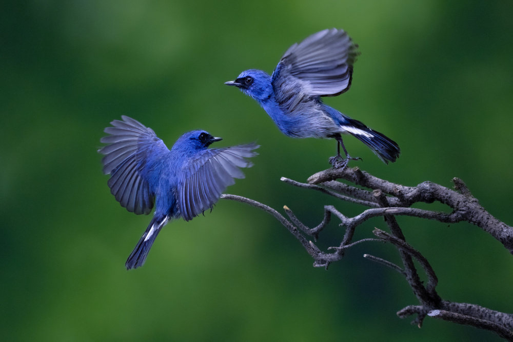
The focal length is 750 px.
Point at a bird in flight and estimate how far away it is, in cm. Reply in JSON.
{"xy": [167, 175], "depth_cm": 58.9}
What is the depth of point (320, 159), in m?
0.787
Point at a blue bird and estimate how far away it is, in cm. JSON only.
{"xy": [308, 90], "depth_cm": 54.5}
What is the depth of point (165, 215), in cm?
59.1
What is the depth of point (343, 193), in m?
0.587
